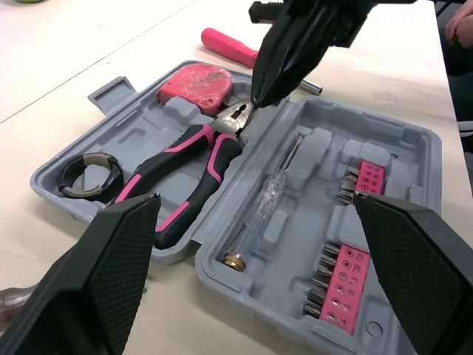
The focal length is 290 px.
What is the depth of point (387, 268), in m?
0.082
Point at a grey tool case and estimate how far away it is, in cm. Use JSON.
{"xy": [410, 147], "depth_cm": 23.5}
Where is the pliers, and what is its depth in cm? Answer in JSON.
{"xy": [215, 164], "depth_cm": 20.3}
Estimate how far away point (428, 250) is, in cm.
6.4
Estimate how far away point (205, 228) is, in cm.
16.7
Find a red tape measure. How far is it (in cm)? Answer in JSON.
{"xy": [198, 81], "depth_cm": 27.0}
